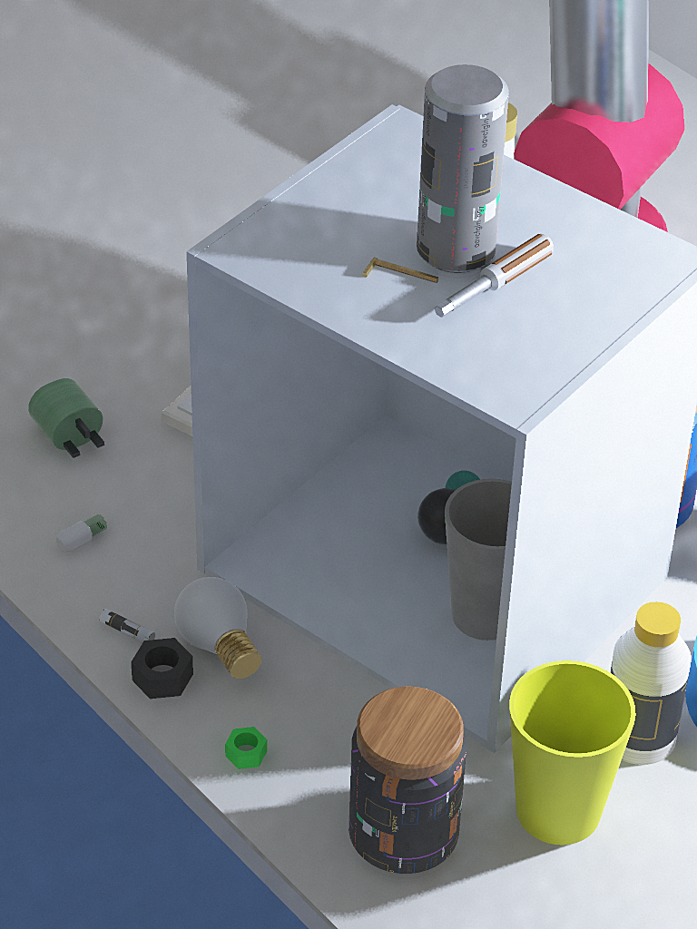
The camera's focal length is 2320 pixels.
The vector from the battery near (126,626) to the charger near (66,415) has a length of 21 centimeters.
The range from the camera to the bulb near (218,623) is 166 centimeters.
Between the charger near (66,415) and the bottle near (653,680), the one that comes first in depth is the bottle.
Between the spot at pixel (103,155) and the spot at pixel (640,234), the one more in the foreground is the spot at pixel (640,234).
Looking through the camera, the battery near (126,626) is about 170 centimeters away.
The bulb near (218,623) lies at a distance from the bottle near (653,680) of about 32 centimeters.
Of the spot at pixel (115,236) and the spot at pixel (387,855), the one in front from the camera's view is the spot at pixel (387,855).
